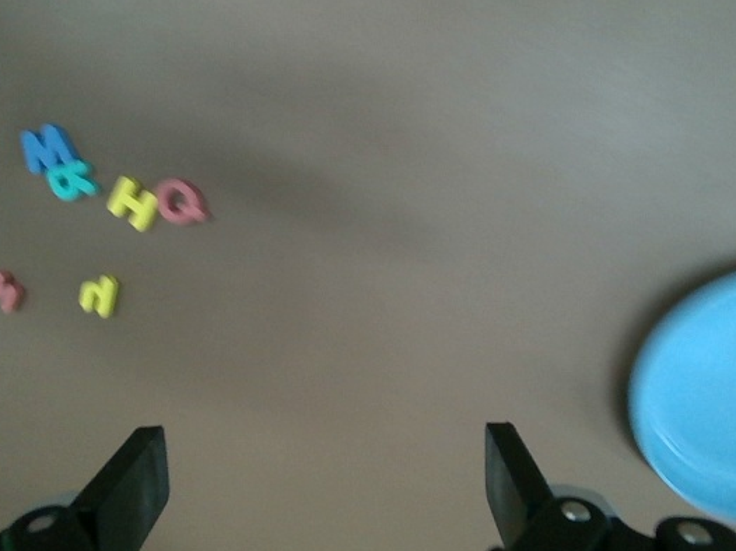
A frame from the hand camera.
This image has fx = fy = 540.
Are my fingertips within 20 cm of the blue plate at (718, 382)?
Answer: no
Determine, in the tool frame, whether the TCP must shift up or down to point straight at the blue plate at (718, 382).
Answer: down
